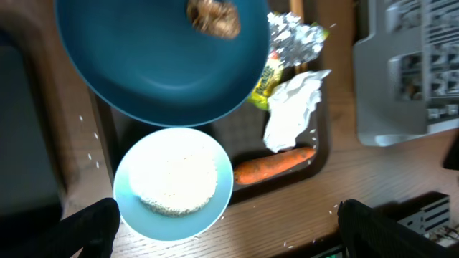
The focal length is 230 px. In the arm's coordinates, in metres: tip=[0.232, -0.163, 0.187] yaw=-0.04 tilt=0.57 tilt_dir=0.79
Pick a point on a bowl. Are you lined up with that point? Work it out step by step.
Bowl: at (161, 228)
Where the gripper would land: (165, 151)
Error right in the picture ≈ -0.007 m
Error up in the picture ≈ -0.081 m
Picture right, in the arm's axes = (cos(yaw), sin(yaw)) = (cos(-0.04), sin(-0.04)) = (0.999, -0.040)
Picture up, in the arm's axes = (-sin(yaw), cos(yaw)) = (0.040, 0.999)
Move = error right × picture right + error up × picture up = -0.007 × (0.999, -0.040) + (-0.081) × (0.040, 0.999) = (-0.010, -0.081) m
Goal = tip + move = (0.232, -0.163) + (-0.010, -0.081) = (0.222, -0.244) m
Length of the move = √((-0.010)² + (-0.081)²) = 0.082 m
Lined up (within 0.02 m)? 0.082 ≥ 0.02, so no
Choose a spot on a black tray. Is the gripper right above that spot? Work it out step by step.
Black tray: at (237, 131)
Where the gripper would land: (165, 151)
Error right in the picture ≈ 0.092 m
Error up in the picture ≈ 0.021 m
Picture right, in the arm's axes = (cos(yaw), sin(yaw)) = (cos(-0.04), sin(-0.04)) = (0.999, -0.040)
Picture up, in the arm's axes = (-sin(yaw), cos(yaw)) = (0.040, 0.999)
Move = error right × picture right + error up × picture up = 0.092 × (0.999, -0.040) + 0.021 × (0.040, 0.999) = (0.093, 0.017) m
Goal = tip + move = (0.232, -0.163) + (0.093, 0.017) = (0.325, -0.146) m
Length of the move = √(0.093² + 0.017²) = 0.095 m
Lined up (within 0.02 m)? 0.095 ≥ 0.02, so no
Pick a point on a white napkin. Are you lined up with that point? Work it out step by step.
White napkin: at (295, 97)
Where the gripper would land: (165, 151)
Error right in the picture ≈ 0.163 m
Error up in the picture ≈ 0.067 m
Picture right, in the arm's axes = (cos(yaw), sin(yaw)) = (cos(-0.04), sin(-0.04)) = (0.999, -0.040)
Picture up, in the arm's axes = (-sin(yaw), cos(yaw)) = (0.040, 0.999)
Move = error right × picture right + error up × picture up = 0.163 × (0.999, -0.040) + 0.067 × (0.040, 0.999) = (0.166, 0.060) m
Goal = tip + move = (0.232, -0.163) + (0.166, 0.060) = (0.398, -0.103) m
Length of the move = √(0.166² + 0.060²) = 0.177 m
Lined up (within 0.02 m)? 0.177 ≥ 0.02, so no
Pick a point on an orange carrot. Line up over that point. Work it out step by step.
Orange carrot: at (257, 169)
Where the gripper would land: (165, 151)
Error right in the picture ≈ 0.108 m
Error up in the picture ≈ -0.026 m
Picture right, in the arm's axes = (cos(yaw), sin(yaw)) = (cos(-0.04), sin(-0.04)) = (0.999, -0.040)
Picture up, in the arm's axes = (-sin(yaw), cos(yaw)) = (0.040, 0.999)
Move = error right × picture right + error up × picture up = 0.108 × (0.999, -0.040) + (-0.026) × (0.040, 0.999) = (0.107, -0.030) m
Goal = tip + move = (0.232, -0.163) + (0.107, -0.030) = (0.339, -0.193) m
Length of the move = √(0.107² + (-0.030)²) = 0.111 m
Lined up to begin with (within 0.02 m)? 0.111 ≥ 0.02, so no
